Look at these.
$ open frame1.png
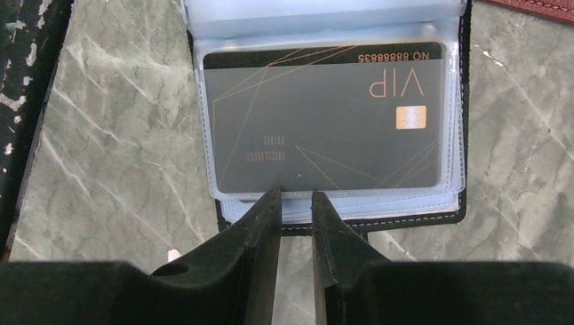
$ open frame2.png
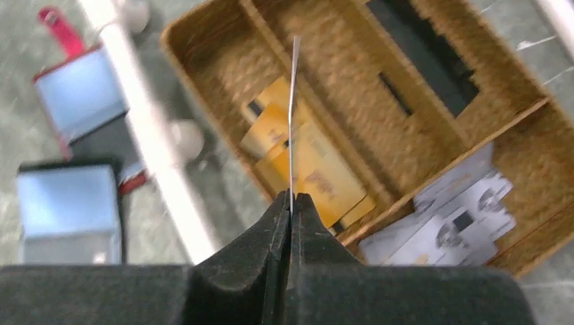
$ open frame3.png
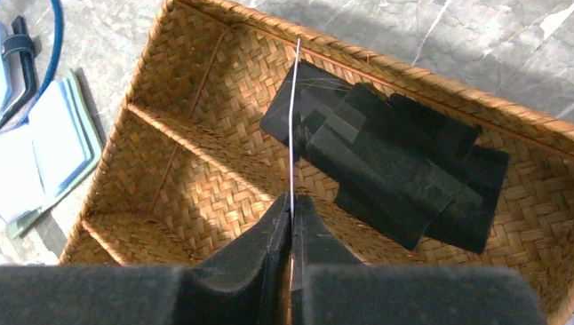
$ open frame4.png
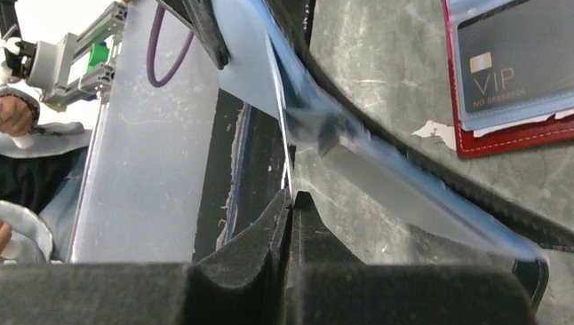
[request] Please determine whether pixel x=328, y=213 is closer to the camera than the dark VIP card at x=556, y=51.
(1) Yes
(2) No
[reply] 2
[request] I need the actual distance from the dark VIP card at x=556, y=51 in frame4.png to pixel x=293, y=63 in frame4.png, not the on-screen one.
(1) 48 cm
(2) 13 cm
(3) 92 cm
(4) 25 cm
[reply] 2
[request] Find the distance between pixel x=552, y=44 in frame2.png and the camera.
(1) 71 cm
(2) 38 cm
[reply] 2
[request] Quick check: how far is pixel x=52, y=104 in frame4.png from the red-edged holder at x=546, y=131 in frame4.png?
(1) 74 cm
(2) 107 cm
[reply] 2
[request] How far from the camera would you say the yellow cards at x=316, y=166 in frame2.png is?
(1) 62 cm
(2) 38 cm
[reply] 2
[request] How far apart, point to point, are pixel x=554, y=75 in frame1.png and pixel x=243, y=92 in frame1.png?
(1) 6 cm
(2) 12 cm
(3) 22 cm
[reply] 2
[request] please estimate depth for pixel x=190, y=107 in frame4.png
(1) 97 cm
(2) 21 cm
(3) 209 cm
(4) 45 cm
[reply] 4
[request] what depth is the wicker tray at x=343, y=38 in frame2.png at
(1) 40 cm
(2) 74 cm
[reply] 1
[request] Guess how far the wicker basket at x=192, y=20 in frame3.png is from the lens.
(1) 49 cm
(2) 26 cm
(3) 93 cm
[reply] 2
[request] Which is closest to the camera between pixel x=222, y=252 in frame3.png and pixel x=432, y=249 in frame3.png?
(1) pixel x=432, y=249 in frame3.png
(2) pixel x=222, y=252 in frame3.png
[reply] 2
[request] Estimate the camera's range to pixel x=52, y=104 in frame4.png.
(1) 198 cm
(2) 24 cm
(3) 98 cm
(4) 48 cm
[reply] 3
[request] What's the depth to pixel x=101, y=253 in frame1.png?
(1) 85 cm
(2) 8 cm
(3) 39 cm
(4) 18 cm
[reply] 4
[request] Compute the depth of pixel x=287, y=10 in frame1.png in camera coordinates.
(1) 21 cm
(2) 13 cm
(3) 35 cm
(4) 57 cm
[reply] 2
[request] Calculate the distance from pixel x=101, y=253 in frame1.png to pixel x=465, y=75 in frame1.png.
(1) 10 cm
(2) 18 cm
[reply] 2
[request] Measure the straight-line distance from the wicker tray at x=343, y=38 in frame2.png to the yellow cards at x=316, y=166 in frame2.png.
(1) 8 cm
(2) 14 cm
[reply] 2
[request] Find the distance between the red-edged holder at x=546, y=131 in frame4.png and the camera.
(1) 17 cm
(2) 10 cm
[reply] 1
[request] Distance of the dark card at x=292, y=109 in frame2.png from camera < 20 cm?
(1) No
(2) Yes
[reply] 1
